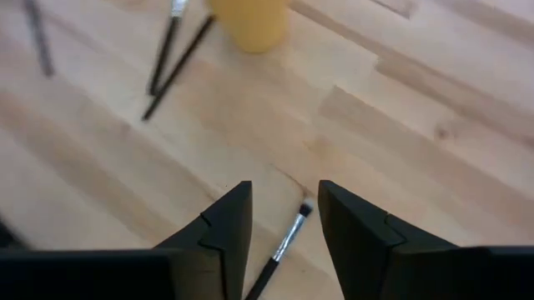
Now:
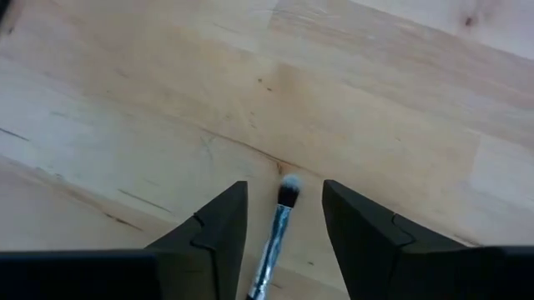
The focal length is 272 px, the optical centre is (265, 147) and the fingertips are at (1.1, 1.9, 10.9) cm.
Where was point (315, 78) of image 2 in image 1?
[338, 148]
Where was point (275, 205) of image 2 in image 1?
[296, 214]
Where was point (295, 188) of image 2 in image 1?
[311, 206]
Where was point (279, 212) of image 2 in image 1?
[297, 217]
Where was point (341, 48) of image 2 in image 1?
[359, 134]
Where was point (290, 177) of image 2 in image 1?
[309, 199]
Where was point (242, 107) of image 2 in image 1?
[291, 155]
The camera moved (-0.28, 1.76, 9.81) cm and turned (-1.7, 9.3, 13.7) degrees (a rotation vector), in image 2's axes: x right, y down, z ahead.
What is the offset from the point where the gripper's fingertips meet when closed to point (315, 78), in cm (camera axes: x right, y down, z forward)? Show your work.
Match in image 1: (338, 148)
Lens distortion: small
Corrected for the turn = (338, 148) rotated by (1.7, -9.3, -13.7) degrees = (290, 128)
Shift in y = 128 - 78 = 50 px
Pixels from centre = 128 - 147 = -19 px
Depth = (focal length * move down - pixels from centre * move ahead) / shift = (272 * 1.76 - (-19) * 9.81) / 50 = (478.72 - (-186.39)) / 50 = 665.11 / 50 = 13.3 cm
Right of the camera = (x - centre x) * depth / focal length = (315 - 265) * 13.3 / 272 = 2.4 cm
Down from the camera = (y - centre y) * depth / focal length = (78 - 147) * 13.3 / 272 = -3.4 cm
From the fingertips = (right, down, depth) - fingertips = (2.4, -3.4, 13.3) - (1.1, 1.9, 10.9) = (1.3, -5.3, 2.4) cm
Between the fingers? no
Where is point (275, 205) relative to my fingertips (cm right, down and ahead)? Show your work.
Match in image 1: (296, 214)
Lens distortion: small
Corrected for the turn = (296, 214) rotated by (1.7, -9.3, -13.7) degrees = (266, 201)
Shift in x = 266 - 275 = -9 px, too small to triangulate
Estimated depth ≈ 12.3 cm
Right of the camera = (x - centre x) * depth / focal length = (275 - 265) * 12.3 / 272 = 0.5 cm
Down from the camera = (y - centre y) * depth / focal length = (205 - 147) * 12.3 / 272 = 2.6 cm
From the fingertips = (right, down, depth) - fingertips = (0.5, 2.6, 12.3) - (1.1, 1.9, 10.9) = (-0.6, 0.7, 1.4) cm
Between the fingers? maybe
